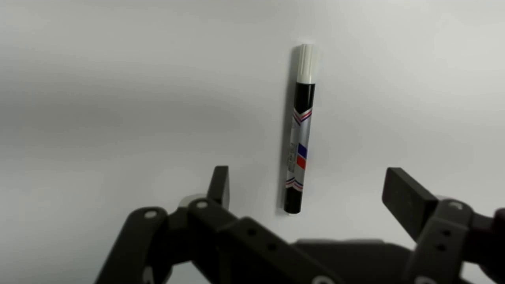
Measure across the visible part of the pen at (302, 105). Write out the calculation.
Real span ≈ 14.5 cm
Opposite edges: (290, 214), (309, 44)
Apparent span = √((309 − 290)² + (214 − 44)²) = 171 px
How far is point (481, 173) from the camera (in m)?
0.277
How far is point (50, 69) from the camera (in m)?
0.216
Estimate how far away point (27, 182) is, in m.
0.246
